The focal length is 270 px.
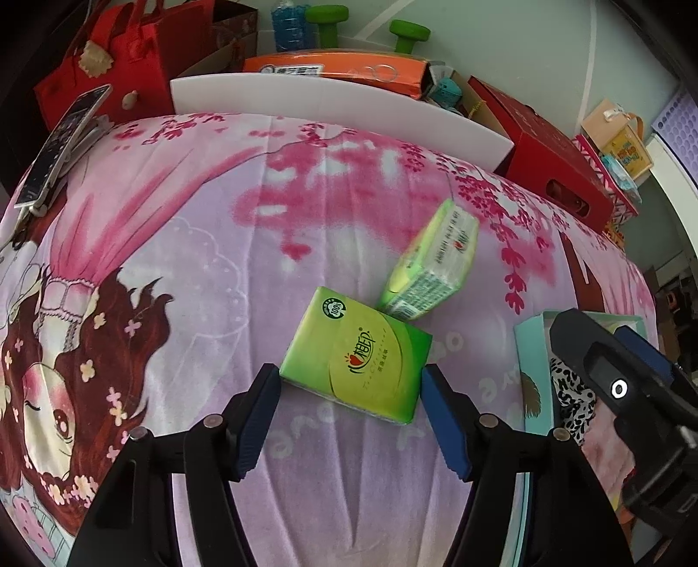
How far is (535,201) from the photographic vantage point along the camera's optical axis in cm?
25.7

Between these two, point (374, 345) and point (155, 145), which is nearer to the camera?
point (374, 345)

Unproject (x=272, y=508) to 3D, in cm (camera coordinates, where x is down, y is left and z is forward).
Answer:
(10.1, 3.7, 9.7)

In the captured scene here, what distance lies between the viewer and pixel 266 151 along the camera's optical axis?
0.185 m

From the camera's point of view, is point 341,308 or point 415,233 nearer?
point 341,308

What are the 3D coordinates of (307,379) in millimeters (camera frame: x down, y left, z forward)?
(33, 17, 109)

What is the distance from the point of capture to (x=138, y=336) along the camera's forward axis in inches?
4.49

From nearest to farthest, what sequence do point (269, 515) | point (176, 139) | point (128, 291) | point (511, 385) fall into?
point (269, 515), point (128, 291), point (511, 385), point (176, 139)

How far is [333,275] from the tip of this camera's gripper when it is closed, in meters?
0.055

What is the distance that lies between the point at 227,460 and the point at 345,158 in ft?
0.710

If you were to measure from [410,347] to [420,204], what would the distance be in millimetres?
126

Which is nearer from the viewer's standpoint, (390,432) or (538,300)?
(390,432)

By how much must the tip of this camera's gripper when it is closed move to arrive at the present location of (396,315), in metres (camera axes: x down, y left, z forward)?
(-0.027, -0.026, 0.010)

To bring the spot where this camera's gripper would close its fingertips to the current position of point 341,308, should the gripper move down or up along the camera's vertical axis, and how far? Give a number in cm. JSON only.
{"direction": "up", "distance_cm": 3.1}

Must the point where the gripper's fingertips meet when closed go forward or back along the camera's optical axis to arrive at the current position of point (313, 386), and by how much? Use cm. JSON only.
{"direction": "back", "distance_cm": 2.2}

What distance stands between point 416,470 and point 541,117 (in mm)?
725

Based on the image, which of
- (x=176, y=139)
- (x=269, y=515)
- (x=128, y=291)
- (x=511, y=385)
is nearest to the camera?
(x=269, y=515)

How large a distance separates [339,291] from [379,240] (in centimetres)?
4.8

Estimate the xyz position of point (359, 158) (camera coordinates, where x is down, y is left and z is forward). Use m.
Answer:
(-0.119, -0.010, 0.203)

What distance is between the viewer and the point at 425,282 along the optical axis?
106mm

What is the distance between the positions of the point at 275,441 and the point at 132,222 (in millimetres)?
171

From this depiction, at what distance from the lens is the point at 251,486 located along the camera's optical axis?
10.0cm

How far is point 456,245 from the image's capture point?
10.8cm

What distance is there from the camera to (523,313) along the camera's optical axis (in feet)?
0.591

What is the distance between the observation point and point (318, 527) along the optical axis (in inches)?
3.85

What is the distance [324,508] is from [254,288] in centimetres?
12.2

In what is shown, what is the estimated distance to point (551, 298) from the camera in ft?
0.643
